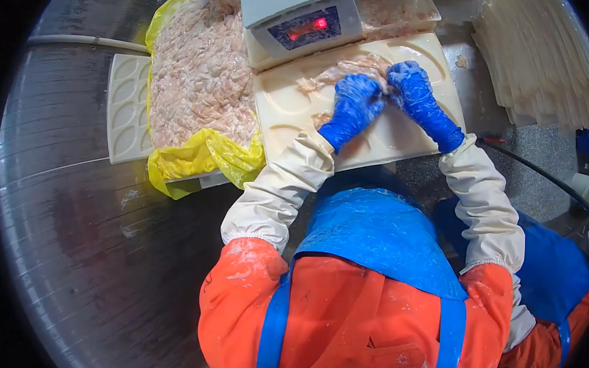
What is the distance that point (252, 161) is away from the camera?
52.7 centimetres

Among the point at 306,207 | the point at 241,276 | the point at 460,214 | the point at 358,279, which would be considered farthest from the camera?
the point at 306,207

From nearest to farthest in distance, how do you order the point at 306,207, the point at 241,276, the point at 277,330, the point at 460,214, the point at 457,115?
the point at 277,330 < the point at 241,276 < the point at 460,214 < the point at 457,115 < the point at 306,207

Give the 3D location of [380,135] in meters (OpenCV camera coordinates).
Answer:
(0.189, -0.108, 0.414)

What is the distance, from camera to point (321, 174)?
1.204ft

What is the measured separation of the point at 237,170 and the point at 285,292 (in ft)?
1.342

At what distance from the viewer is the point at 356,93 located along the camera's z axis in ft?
1.114

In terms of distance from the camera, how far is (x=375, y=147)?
16.50 inches

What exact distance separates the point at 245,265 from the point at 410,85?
39.0cm

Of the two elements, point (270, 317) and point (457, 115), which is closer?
point (270, 317)

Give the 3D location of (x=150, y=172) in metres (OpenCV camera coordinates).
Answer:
(-0.587, -0.043, 0.682)

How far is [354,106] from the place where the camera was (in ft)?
1.117

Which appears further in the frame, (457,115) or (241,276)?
(457,115)

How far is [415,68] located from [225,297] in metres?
0.475

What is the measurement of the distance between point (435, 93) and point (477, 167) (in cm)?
20.2

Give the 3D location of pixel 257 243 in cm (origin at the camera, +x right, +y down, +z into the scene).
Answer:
(-5.6, 8.9, 29.5)

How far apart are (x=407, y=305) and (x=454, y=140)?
26.5 centimetres

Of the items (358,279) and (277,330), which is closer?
(277,330)

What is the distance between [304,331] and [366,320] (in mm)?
58

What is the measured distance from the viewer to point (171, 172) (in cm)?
69.8

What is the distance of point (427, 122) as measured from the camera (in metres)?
0.282

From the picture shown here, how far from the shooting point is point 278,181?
1.196ft

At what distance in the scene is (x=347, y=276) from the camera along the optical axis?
0.209 metres
